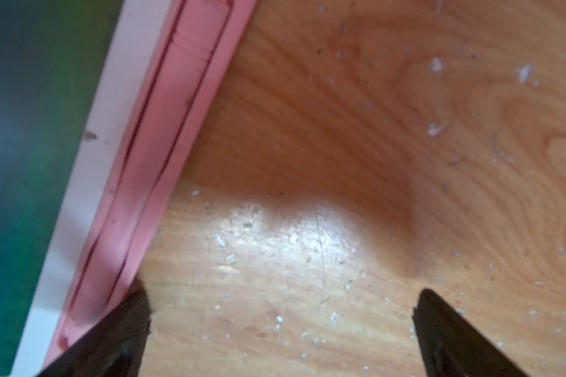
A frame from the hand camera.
Pointing the TCP at the stylus at pixel (x=182, y=97) means moving it in the image up.
Relative to the gripper, the stylus at pixel (x=182, y=97) is on the left.
